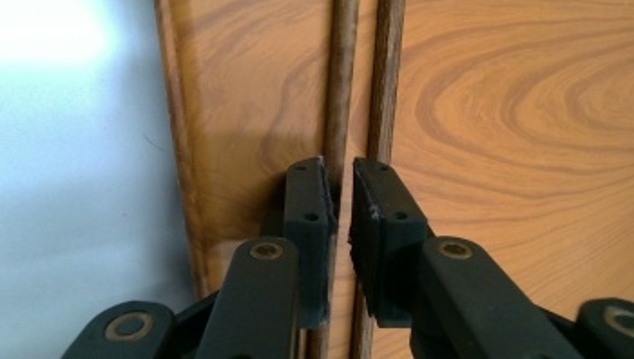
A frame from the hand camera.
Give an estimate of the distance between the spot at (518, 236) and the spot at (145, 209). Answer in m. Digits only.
0.152
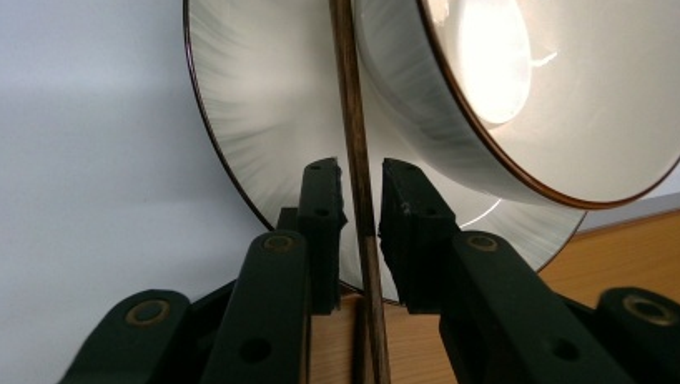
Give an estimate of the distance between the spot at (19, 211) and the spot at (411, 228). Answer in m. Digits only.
0.111
